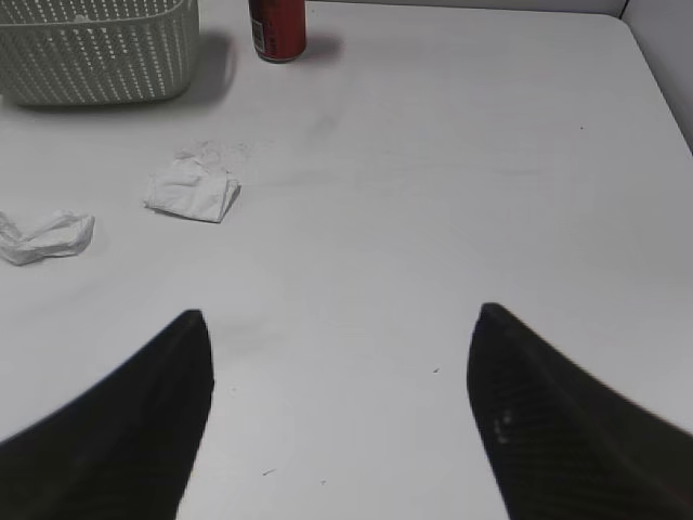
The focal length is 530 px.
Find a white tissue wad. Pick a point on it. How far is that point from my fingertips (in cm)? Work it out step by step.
Where the fingertips would meet: pixel (343, 351), depth ≈ 12.1 cm
White tissue wad: pixel (196, 190), depth ≈ 42.4 cm
Forward = object depth - fingertip depth = 42.4 - 12.1 = 30.3 cm
Right of the fingertips ≈ -12.0 cm
Down from the fingertips ≈ -6.5 cm
Distance = √(forward² + right² + down²) = √(30.3² + (-12.0)² + (-6.5)²) = 33.2 cm
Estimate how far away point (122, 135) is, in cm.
47.8
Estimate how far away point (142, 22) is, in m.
0.42
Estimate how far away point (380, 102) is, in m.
0.51
